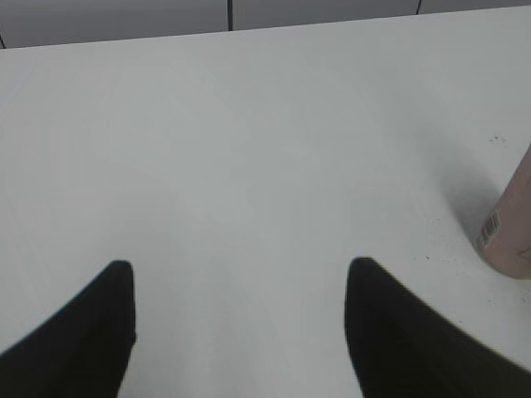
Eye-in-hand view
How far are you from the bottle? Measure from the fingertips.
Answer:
Something like 303 mm.
